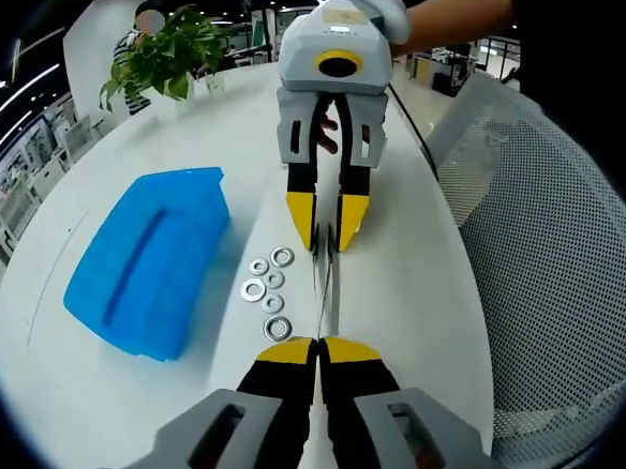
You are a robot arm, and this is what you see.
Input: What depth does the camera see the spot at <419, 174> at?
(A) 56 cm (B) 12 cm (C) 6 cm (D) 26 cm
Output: (D) 26 cm
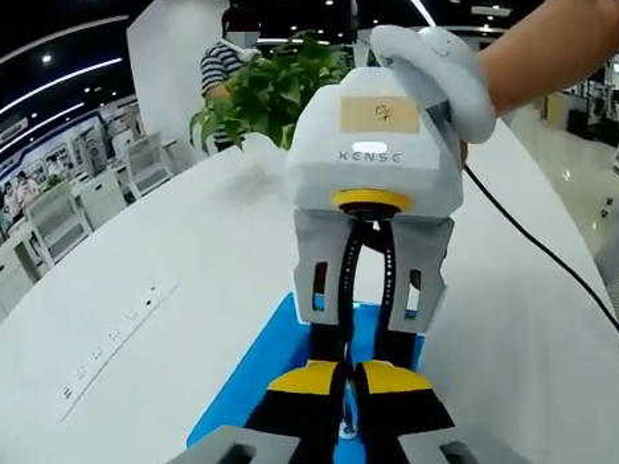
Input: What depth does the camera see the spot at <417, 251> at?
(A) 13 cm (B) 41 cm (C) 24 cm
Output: (A) 13 cm
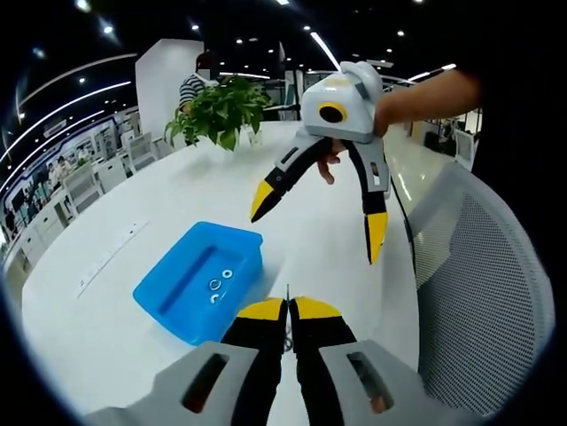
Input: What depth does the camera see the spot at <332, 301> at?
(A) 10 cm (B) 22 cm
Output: (B) 22 cm
